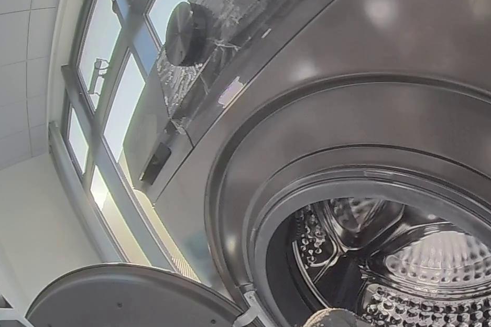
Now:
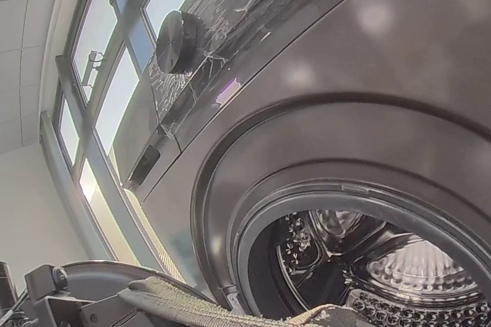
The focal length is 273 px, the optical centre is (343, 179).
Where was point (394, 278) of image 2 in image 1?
[411, 271]
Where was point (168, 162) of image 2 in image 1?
[180, 159]
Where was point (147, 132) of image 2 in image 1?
[156, 132]
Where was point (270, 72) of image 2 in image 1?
[287, 54]
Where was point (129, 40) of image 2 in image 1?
[133, 46]
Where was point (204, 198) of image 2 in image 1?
[218, 195]
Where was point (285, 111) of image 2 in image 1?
[302, 96]
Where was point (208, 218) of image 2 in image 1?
[223, 215]
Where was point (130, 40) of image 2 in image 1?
[134, 45]
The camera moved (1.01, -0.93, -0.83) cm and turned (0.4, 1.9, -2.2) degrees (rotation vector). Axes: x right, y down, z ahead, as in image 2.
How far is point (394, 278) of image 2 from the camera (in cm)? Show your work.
Same point in image 1: (411, 271)
Lens distortion: small
Without the rotation = (411, 271) rotated by (-0.4, -1.9, 2.2) degrees = (398, 275)
Shift in x = 398 - 394 = 4 px, too small to triangulate
Depth by eye ≈ 57.3 cm
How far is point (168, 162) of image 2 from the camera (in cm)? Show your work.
Same point in image 1: (180, 159)
Lens distortion: too large to triangulate
Depth by eye ≈ 29.1 cm
